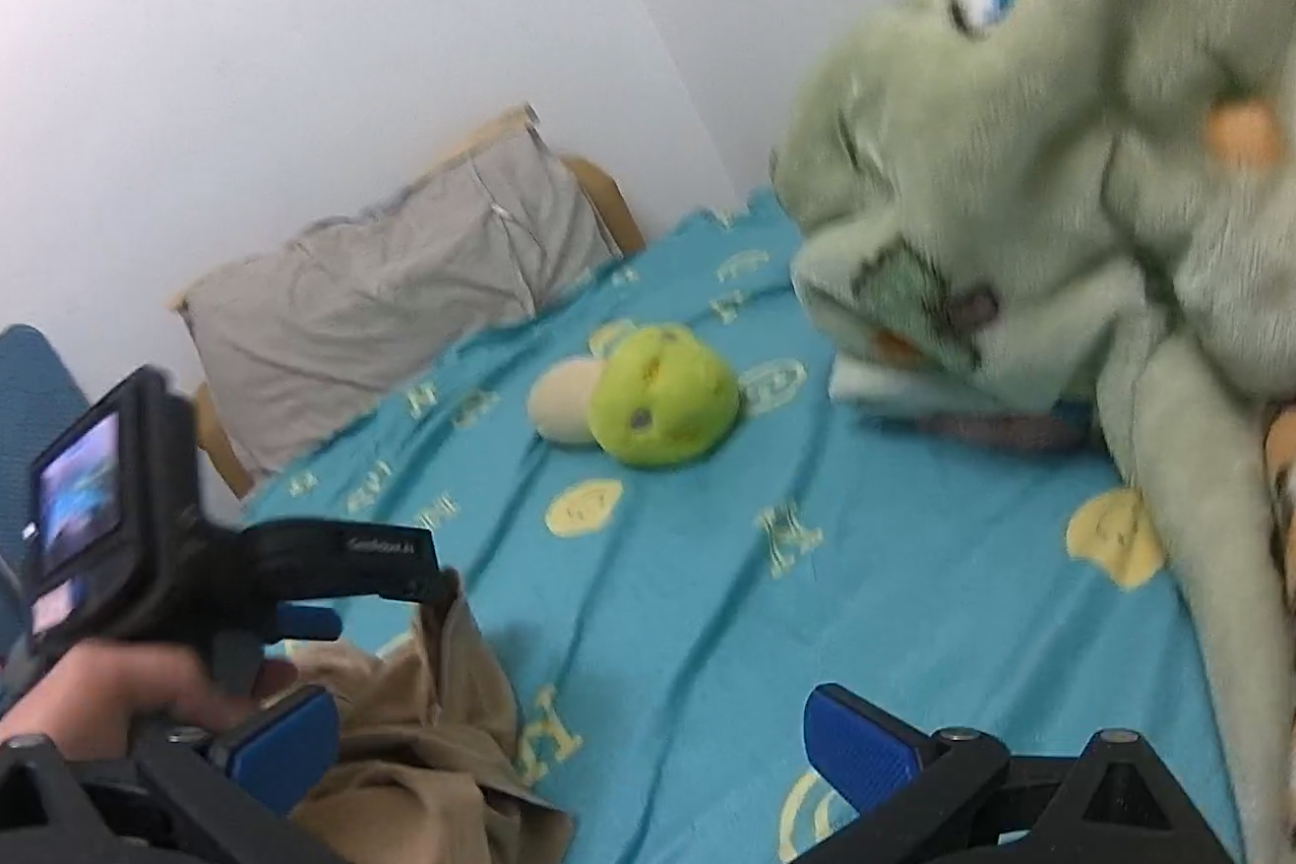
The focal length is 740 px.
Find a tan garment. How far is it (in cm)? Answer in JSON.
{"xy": [425, 802], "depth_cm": 26.5}
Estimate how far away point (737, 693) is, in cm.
34.6
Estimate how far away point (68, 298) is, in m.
1.095
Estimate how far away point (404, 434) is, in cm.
85.4
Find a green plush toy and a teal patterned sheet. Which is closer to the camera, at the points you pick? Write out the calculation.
Green plush toy: at (660, 402), depth ≈ 52.1 cm
Teal patterned sheet: at (666, 620), depth ≈ 41.2 cm
Comparison: 41.2 < 52.1
Closer: teal patterned sheet
